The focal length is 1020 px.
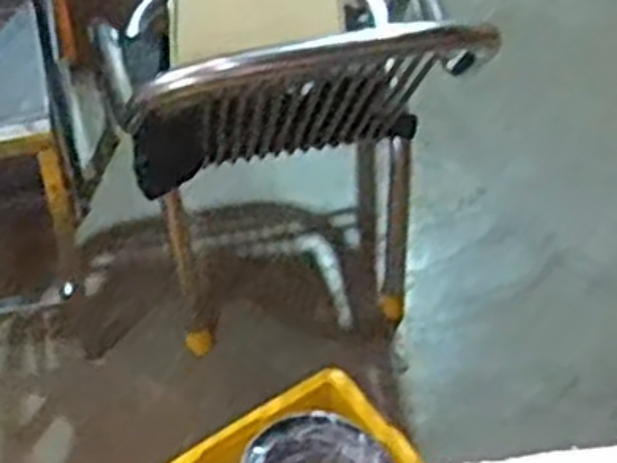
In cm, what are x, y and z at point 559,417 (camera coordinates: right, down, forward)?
(39.9, 29.8, 169.5)

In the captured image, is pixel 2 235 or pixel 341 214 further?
pixel 341 214

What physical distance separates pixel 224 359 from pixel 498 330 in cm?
47.0

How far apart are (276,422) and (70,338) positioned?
1.686 feet

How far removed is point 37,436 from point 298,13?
2.625 ft

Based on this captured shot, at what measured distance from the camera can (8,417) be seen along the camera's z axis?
163.0cm

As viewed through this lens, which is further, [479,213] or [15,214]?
[479,213]

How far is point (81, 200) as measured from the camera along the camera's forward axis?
5.874ft

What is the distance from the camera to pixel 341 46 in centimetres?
112.4

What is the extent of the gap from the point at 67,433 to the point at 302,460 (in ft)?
1.645

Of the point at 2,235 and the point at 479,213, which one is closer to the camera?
the point at 2,235

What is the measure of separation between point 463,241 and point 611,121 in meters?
0.467

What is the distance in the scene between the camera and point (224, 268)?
1776 mm

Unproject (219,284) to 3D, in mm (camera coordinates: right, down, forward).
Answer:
(-156, 92, 1767)

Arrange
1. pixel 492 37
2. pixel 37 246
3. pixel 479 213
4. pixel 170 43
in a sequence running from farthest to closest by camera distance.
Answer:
pixel 479 213 → pixel 37 246 → pixel 170 43 → pixel 492 37

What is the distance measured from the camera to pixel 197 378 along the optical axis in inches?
67.51

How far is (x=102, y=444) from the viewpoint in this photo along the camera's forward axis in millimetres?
1657

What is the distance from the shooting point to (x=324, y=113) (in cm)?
138.9

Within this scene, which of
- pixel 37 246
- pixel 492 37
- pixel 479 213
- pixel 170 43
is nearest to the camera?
pixel 492 37

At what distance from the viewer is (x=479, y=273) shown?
1818 mm

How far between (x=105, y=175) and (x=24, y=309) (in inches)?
13.71

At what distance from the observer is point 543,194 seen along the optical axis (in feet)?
6.324

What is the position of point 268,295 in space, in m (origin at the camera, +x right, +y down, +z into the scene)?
(-0.070, 0.111, 1.772)
